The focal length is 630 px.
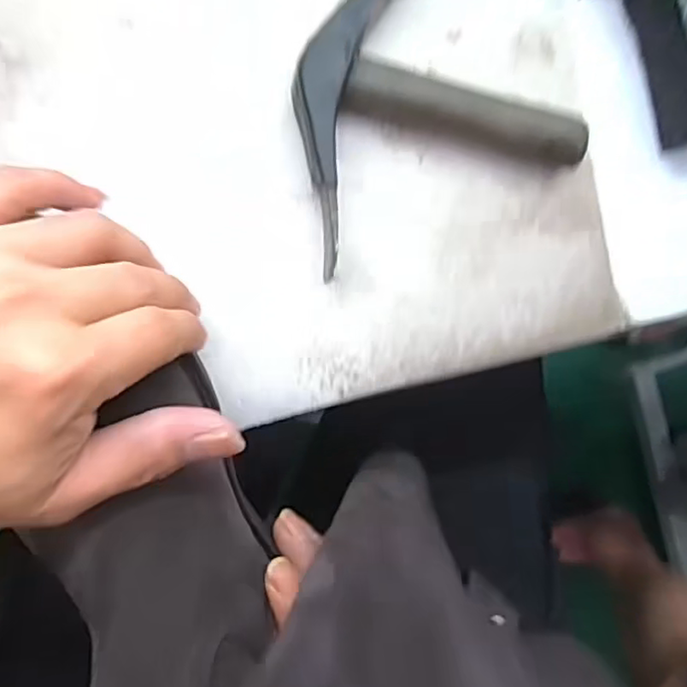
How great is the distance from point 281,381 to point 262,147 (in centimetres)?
10.9

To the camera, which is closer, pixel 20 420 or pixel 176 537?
pixel 20 420

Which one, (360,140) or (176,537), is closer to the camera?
(176,537)

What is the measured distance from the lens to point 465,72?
1.002 feet

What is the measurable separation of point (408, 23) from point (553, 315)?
0.156 meters

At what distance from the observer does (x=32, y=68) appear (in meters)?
0.272

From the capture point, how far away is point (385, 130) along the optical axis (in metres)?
0.297

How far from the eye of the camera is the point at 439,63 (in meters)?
0.304

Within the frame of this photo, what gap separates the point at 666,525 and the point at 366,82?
0.929m

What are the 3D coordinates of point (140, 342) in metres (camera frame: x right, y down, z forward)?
(-0.066, 0.000, 0.196)

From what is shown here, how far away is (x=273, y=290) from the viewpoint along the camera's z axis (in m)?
0.288

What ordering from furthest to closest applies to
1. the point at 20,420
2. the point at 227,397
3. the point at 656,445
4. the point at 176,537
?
1. the point at 656,445
2. the point at 227,397
3. the point at 176,537
4. the point at 20,420

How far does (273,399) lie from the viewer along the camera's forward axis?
288mm

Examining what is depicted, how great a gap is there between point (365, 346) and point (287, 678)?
0.165 metres

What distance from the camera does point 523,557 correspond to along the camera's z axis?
0.434m

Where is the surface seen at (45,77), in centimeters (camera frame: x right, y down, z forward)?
(-14.0, -12.4, 27.2)

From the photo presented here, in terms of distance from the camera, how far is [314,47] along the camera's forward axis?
0.270 m

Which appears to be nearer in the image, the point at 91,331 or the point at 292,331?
the point at 91,331

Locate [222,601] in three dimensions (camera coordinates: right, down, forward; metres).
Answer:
(-0.041, 0.083, 0.205)

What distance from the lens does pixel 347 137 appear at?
29.5 centimetres

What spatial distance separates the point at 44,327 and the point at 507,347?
8.22 inches

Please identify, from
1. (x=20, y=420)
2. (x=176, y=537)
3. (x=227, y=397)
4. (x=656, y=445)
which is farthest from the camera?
(x=656, y=445)

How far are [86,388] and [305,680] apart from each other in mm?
96
